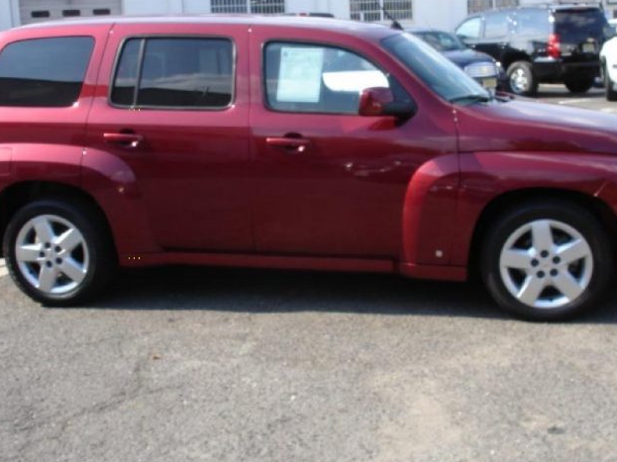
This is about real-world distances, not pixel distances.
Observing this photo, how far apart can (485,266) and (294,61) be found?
1695mm

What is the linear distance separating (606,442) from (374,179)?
2.13 metres

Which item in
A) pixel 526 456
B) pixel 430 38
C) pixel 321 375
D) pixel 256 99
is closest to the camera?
pixel 526 456

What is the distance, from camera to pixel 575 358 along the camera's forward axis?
16.0 feet

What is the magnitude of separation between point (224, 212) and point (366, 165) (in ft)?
3.13

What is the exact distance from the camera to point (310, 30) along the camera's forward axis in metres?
5.75

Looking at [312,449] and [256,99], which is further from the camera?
[256,99]

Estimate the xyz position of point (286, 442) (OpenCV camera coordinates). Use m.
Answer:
(-0.09, 0.92, 4.12)

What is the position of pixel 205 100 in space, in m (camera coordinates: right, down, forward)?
(-0.64, -0.81, 5.82)

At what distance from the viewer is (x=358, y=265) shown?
5.70 meters

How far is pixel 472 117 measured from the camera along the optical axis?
544 centimetres

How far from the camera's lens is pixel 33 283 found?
6.12 m

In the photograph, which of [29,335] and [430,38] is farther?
[430,38]

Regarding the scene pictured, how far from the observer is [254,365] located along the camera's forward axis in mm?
5010

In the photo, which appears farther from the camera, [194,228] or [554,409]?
[194,228]

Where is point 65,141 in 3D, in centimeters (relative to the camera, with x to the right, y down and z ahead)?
(-153, -56, 593)

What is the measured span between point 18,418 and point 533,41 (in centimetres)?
1644

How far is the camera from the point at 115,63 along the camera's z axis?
5.97 m

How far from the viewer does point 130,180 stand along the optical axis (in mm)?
5849

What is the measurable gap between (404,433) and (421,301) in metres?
1.89

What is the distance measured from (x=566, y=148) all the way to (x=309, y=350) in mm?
1865

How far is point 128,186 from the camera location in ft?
19.2

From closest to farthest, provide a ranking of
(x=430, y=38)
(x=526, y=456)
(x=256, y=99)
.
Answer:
(x=526, y=456), (x=256, y=99), (x=430, y=38)
